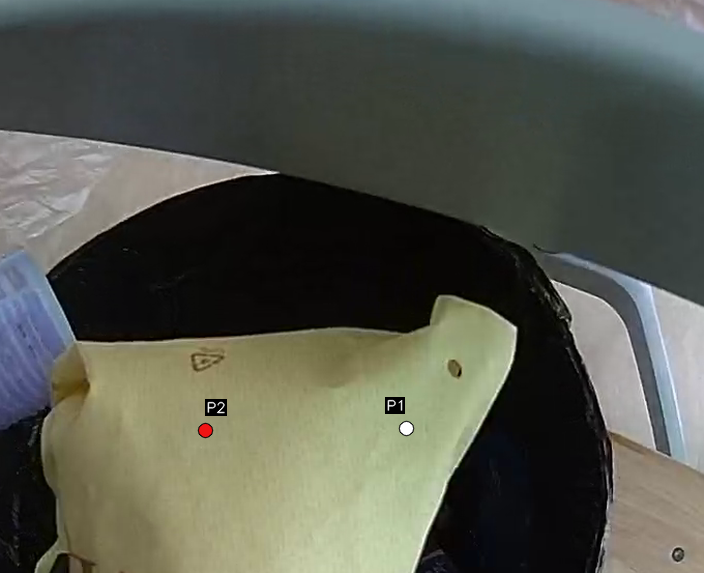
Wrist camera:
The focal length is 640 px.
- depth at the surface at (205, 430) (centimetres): 8.8
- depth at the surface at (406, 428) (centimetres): 9.1
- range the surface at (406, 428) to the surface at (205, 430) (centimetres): 2.9
